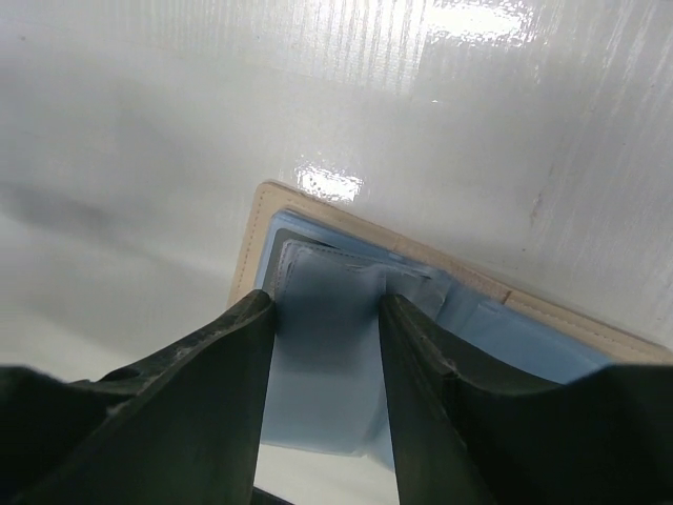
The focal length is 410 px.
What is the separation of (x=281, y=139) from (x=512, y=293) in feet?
0.332

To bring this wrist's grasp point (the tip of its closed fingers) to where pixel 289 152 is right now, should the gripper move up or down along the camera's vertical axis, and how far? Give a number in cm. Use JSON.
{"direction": "up", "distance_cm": 5.5}

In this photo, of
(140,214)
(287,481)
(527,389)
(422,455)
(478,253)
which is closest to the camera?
(527,389)

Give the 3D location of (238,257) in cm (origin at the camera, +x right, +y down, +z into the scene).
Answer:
(-4.2, 0.3, 18.0)

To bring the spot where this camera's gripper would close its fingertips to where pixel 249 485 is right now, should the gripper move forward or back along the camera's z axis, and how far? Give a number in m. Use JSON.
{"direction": "back", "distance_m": 0.043}

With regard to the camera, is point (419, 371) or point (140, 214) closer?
point (419, 371)

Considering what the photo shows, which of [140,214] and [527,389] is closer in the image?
[527,389]

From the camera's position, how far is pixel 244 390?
97 millimetres

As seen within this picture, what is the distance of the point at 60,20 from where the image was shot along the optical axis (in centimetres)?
16.6

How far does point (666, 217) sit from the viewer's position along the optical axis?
125mm

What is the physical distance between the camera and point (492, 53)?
0.124 m

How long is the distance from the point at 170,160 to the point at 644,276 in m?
0.180

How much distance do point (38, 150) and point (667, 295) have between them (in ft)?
0.865

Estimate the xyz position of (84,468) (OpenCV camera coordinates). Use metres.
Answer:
(-0.025, 0.022, 0.041)

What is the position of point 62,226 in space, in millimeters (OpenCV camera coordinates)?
(-137, -11, 207)

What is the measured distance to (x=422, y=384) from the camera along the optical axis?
8.2 cm

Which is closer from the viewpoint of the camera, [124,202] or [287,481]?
[124,202]

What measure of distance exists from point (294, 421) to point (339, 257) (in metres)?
0.076

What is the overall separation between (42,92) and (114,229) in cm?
6.7

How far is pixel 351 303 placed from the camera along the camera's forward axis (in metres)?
0.151

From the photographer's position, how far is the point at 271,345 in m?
0.141

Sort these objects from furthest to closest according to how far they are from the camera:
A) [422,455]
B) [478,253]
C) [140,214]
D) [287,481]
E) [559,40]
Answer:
[287,481] > [140,214] > [478,253] > [559,40] > [422,455]

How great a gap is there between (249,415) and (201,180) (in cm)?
10.4

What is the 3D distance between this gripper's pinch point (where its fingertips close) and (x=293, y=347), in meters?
0.023

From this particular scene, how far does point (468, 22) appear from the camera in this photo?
0.123m

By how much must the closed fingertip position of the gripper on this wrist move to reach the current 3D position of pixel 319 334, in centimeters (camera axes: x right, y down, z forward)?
(-0.3, 1.3, 0.6)

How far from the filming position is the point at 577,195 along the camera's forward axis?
0.131 meters
